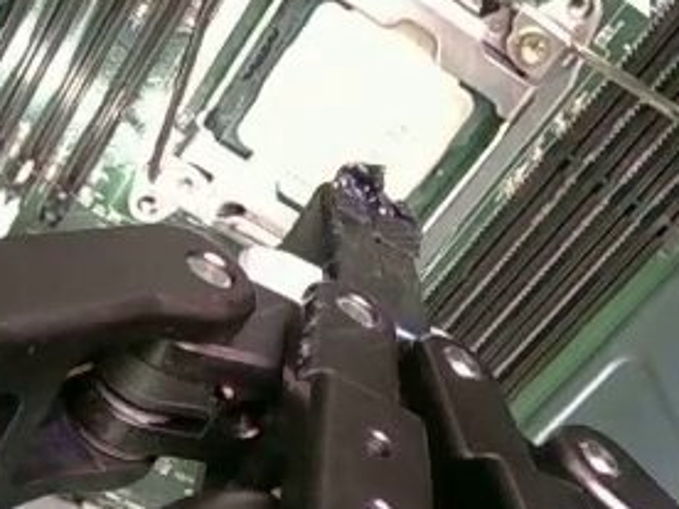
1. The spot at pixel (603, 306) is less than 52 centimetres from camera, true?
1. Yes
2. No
1.
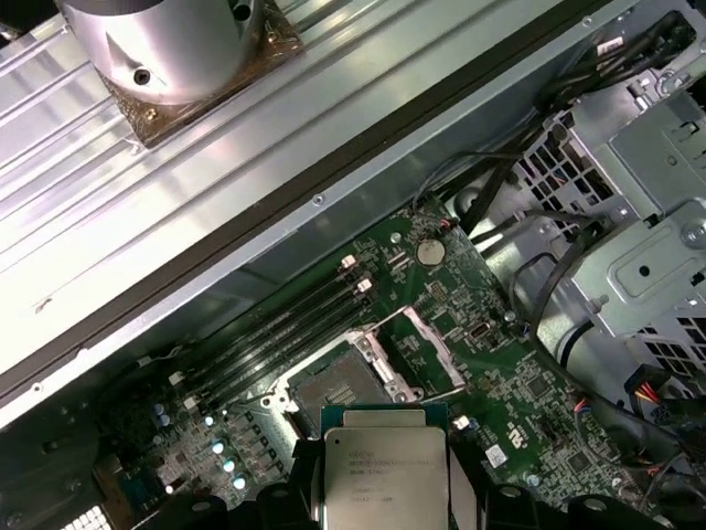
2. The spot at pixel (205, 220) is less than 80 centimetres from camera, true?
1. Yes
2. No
1.
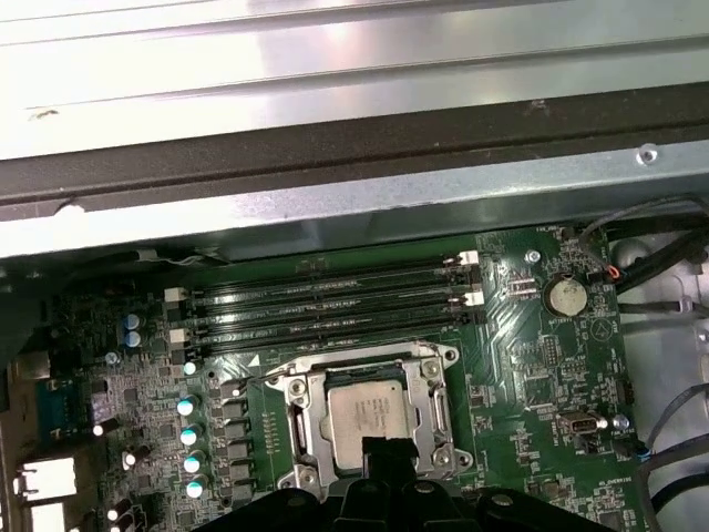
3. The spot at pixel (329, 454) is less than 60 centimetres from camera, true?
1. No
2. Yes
2.
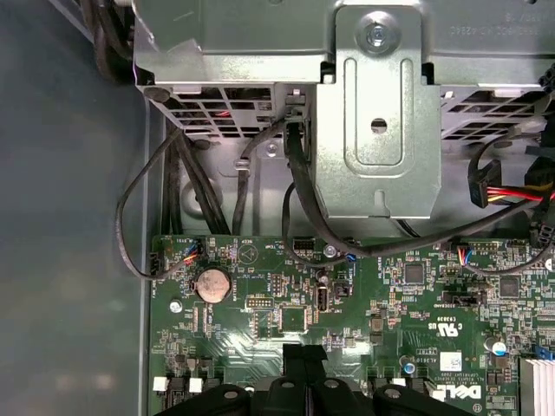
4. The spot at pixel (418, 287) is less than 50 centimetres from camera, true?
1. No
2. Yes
2.
